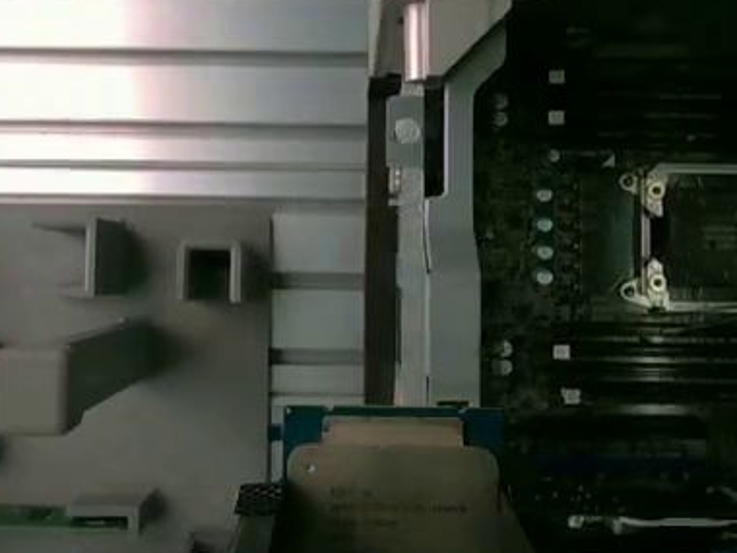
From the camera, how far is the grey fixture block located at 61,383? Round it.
10in
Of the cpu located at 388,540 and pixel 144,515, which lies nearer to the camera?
the cpu located at 388,540
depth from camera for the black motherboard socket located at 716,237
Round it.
16in
